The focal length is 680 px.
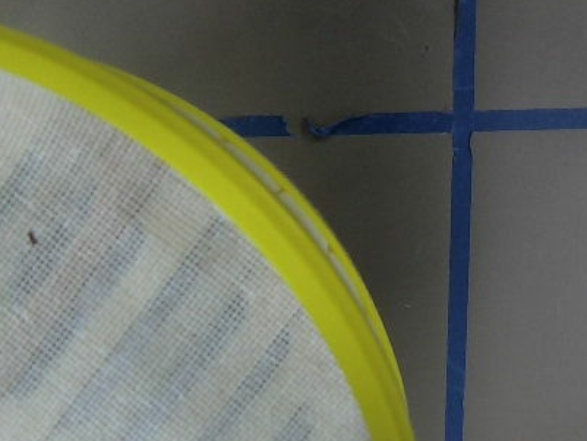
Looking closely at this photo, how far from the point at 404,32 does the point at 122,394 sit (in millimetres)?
220

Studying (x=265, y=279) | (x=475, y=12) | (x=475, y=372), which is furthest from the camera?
(x=475, y=372)

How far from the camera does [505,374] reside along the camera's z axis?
0.350m

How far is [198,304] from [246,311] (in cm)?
1.1

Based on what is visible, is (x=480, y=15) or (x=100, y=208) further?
(x=480, y=15)

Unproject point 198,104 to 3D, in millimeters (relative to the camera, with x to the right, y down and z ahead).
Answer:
(-44, -54, 325)

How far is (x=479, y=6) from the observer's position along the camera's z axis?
31.0cm

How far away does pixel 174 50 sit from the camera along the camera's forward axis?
12.57 inches

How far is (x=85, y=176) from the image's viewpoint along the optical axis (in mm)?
147

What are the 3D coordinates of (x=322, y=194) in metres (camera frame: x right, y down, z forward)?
(0.014, -0.013, 0.332)

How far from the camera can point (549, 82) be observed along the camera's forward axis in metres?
0.315

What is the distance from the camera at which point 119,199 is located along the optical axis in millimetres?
147

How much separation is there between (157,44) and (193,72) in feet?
0.066

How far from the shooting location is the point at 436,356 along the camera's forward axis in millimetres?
349

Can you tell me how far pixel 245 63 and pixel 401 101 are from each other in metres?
0.075

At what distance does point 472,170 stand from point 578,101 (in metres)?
0.060

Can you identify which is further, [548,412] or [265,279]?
[548,412]

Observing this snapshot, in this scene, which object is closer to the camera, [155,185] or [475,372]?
[155,185]

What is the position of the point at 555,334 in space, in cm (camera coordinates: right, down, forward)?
(13.8, 6.0, 34.4)

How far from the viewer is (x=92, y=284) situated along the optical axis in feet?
0.510

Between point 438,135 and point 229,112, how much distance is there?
0.100 m

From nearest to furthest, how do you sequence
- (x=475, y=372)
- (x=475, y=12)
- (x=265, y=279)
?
1. (x=265, y=279)
2. (x=475, y=12)
3. (x=475, y=372)

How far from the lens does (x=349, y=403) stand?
0.469 ft
